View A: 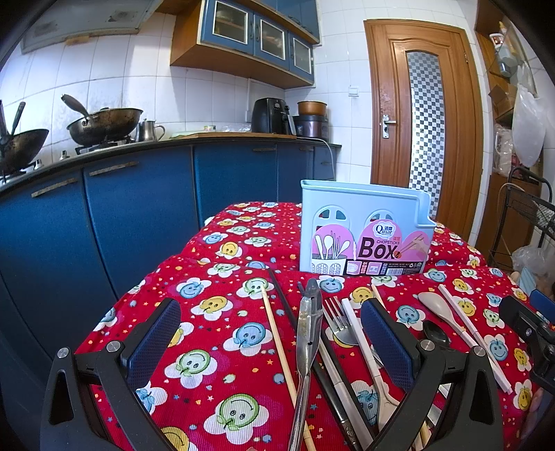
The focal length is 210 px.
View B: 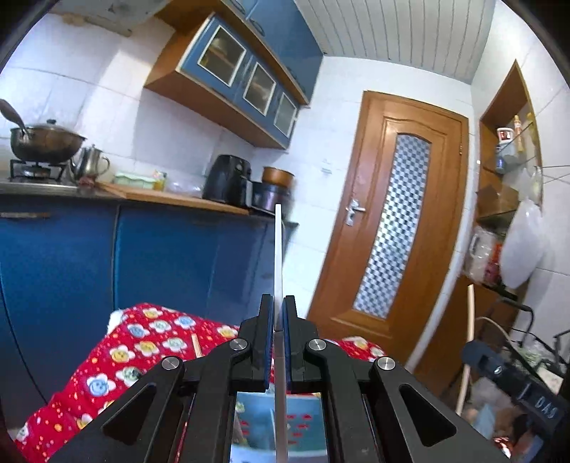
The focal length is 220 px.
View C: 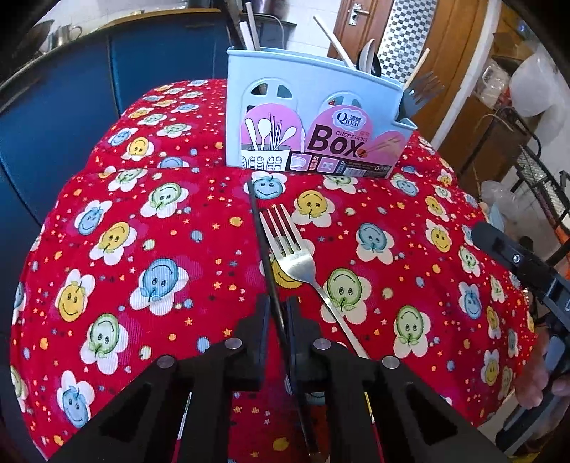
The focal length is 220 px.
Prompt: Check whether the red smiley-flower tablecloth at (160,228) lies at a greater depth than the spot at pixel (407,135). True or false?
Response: false

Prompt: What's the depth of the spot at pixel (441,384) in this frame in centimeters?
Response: 10 cm

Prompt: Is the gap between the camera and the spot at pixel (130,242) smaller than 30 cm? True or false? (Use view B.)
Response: false

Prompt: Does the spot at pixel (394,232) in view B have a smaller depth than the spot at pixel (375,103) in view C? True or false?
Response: false

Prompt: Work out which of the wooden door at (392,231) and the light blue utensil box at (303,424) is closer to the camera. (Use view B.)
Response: the light blue utensil box

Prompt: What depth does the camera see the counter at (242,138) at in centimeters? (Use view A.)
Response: 81 cm

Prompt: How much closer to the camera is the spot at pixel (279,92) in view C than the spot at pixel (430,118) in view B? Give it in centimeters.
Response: 100 cm

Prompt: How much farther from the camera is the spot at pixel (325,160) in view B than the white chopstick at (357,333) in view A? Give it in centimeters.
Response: 134 cm

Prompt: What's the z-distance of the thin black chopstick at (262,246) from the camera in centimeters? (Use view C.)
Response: 15 cm

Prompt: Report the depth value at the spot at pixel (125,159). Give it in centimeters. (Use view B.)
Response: 82 cm

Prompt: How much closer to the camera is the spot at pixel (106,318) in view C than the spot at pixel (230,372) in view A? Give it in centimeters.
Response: 3 cm

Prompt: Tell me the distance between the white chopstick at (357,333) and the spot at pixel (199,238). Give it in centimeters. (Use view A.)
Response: 29 cm

